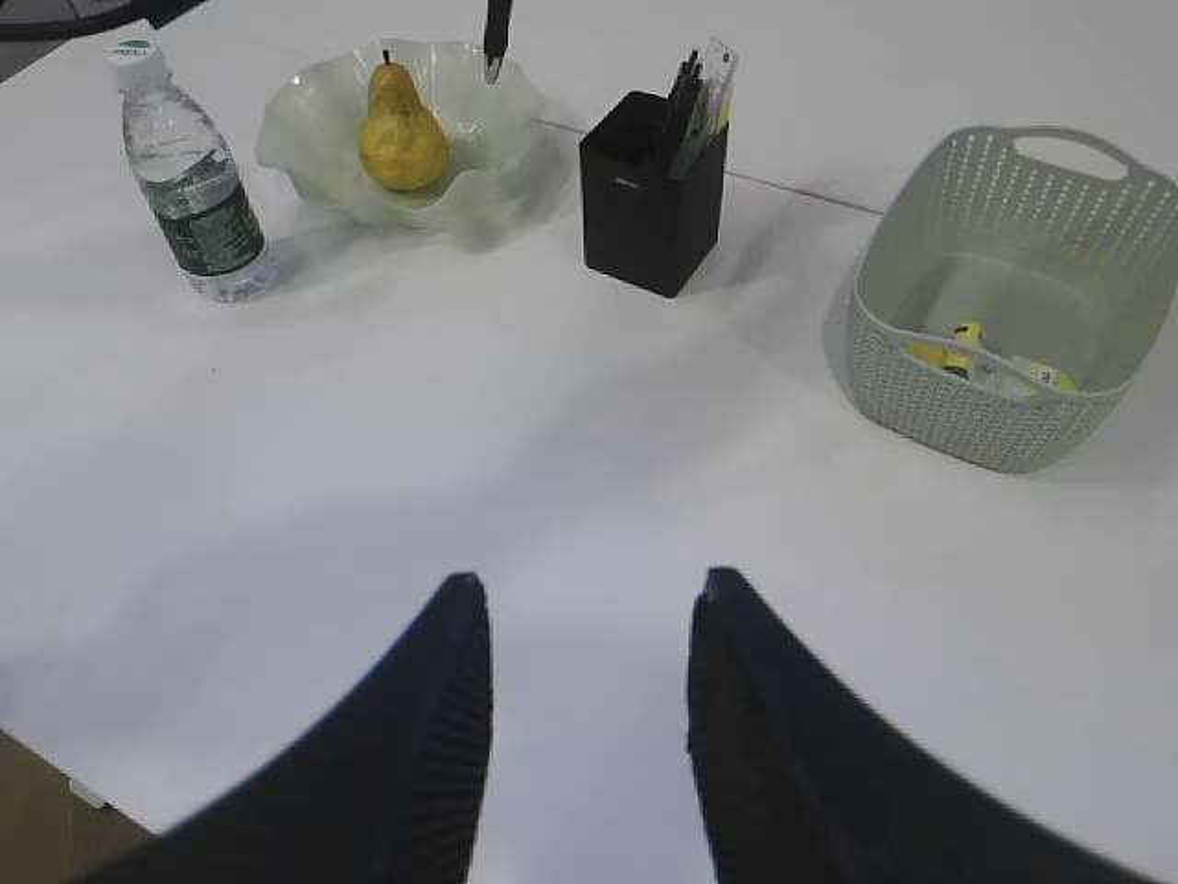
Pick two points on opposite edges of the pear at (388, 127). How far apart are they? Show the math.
Real span ≈ 5.7 cm
Edges: (359, 144), (425, 107)
Span in the image = √((425 − 359)² + (144 − 107)²) = 76 px
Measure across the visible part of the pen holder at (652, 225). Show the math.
Real span ≈ 12.5 cm
Edges: (641, 285), (657, 96)
Span in the image = √((657 − 641)² + (285 − 96)²) = 190 px
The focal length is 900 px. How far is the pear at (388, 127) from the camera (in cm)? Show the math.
Distance = focal length × real span / span in the image = 900 × 5.7 / 76 = 67.5 cm
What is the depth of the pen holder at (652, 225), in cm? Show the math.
Distance = focal length × real span / span in the image = 900 × 12.5 / 190 = 59.2 cm
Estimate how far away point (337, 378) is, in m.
0.60
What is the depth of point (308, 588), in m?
0.50
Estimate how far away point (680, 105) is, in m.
0.50
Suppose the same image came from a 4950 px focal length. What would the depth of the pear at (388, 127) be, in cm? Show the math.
Distance = focal length × real span / span in the image = 4950 × 5.7 / 76 = 371.2 cm
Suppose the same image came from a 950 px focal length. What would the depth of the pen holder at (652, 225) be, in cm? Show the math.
Distance = focal length × real span / span in the image = 950 × 12.5 / 190 = 62.5 cm
